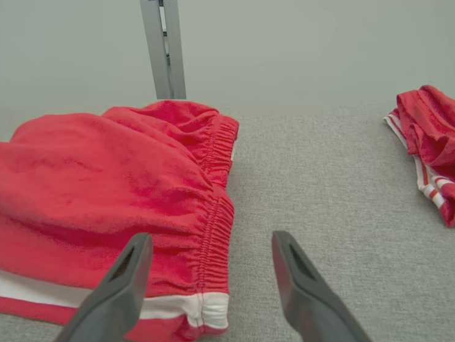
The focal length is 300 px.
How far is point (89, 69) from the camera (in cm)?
75.0
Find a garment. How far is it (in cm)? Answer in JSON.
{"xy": [1, 221], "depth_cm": 18.6}
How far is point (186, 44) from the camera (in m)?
0.67
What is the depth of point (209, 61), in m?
0.69
